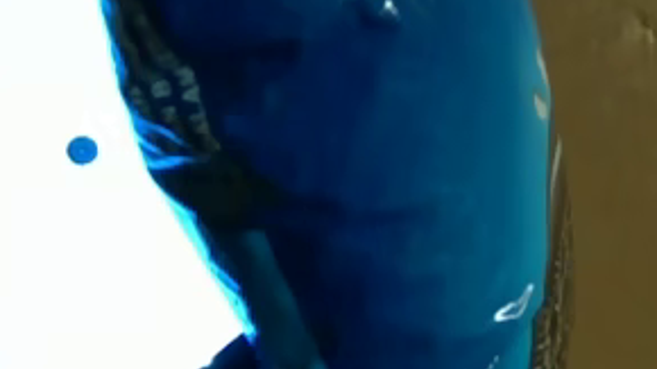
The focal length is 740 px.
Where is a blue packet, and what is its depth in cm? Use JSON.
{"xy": [322, 26], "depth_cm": 5.4}
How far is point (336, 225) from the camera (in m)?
0.059
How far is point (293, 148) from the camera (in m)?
0.057
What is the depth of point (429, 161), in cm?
5.9
